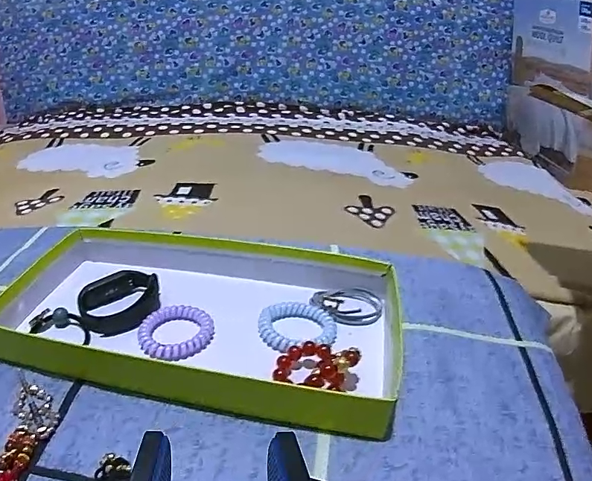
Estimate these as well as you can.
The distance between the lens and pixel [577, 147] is one hundred three centimetres.
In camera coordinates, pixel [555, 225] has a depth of eighty centimetres.
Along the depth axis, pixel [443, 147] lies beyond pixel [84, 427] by one hundred centimetres.
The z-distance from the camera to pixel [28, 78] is one hundred twenty-nine centimetres.
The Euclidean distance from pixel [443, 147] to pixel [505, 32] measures fifty-two centimetres.
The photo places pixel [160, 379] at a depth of twenty-four centimetres.
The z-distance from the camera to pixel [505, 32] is one hundred twenty-eight centimetres.
